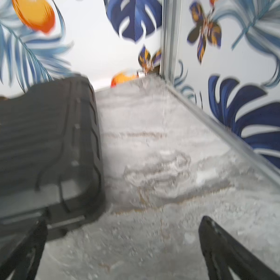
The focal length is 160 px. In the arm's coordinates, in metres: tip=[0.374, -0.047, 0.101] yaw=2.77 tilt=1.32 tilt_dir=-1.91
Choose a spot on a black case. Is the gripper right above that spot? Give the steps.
Black case: pixel (3, 150)
Spot straight below the gripper: (135, 267)
Offset right in the image ≈ -0.149 m
Offset up in the image ≈ 0.093 m
Image right, in the arm's axes = (cos(yaw), sin(yaw)) = (cos(2.77), sin(2.77)) = (-0.932, 0.363)
Image up, in the arm's axes = (-sin(yaw), cos(yaw)) = (-0.363, -0.932)
Move = offset right × image right + offset up × image up = -0.149 × (-0.932, 0.363) + 0.093 × (-0.363, -0.932) = (0.105, -0.141) m
Target = tip + move = (0.374, -0.047) + (0.105, -0.141) = (0.479, -0.188) m
Distance to move = √(0.105² + (-0.141)²) = 0.176 m
Lined up (within 0.02 m)? 0.176 ≥ 0.02, so no
